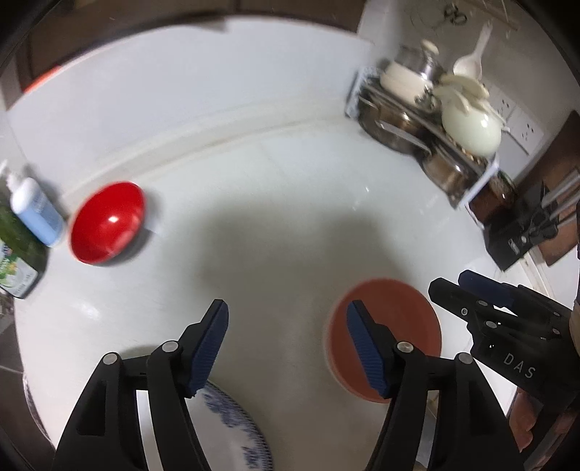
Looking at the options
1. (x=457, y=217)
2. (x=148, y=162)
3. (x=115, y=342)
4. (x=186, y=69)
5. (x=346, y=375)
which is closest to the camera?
(x=346, y=375)

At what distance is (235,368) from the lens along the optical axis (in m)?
0.203

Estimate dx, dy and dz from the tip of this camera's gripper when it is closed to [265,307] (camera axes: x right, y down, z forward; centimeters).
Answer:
(-2.4, 3.4, 11.2)

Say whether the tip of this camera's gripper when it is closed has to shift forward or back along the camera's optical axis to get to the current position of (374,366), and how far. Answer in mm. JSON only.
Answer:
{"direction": "back", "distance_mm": 60}

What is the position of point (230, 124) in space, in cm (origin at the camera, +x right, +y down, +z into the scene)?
(-10.5, -22.7, 36.2)

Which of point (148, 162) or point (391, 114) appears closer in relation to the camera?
point (148, 162)

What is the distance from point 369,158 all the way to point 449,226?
0.226 metres

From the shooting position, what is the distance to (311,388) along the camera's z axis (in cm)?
20.2

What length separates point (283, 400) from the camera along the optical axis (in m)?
0.191

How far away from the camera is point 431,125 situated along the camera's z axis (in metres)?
0.354

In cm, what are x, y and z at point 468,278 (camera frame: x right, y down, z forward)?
(15.8, 2.8, 14.5)

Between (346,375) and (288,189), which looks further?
(288,189)

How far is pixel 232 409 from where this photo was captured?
160 millimetres

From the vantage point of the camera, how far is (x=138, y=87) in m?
0.205

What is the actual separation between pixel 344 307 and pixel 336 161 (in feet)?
1.010

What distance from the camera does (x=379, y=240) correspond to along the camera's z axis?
31.8cm

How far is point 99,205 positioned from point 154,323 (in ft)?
0.576

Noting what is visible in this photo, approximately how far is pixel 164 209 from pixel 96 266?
13.5 centimetres

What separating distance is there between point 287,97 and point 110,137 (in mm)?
351

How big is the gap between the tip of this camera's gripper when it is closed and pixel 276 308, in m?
0.119

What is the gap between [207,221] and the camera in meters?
0.288

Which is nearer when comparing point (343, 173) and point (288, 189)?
point (288, 189)

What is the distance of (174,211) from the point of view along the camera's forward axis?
28.9cm

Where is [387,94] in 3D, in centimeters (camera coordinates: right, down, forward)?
(23.2, -35.3, 38.9)

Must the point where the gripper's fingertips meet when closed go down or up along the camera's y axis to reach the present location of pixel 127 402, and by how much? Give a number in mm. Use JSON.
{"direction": "down", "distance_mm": 19}

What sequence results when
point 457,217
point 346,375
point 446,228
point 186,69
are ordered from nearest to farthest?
1. point 346,375
2. point 186,69
3. point 446,228
4. point 457,217

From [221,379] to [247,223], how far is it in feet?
0.648
